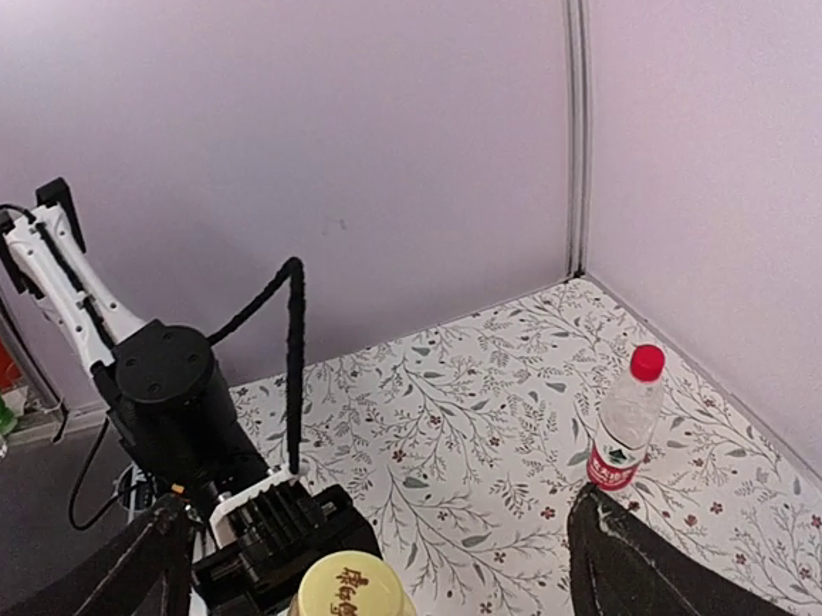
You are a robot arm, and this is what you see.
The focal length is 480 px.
Along its own axes, the gripper should go toward the yellow cap near (x=349, y=584) by 0.7 cm left and 3.6 cm down.
The gap from the gripper tips to the red cap near (x=646, y=366) is around 36.5 cm.
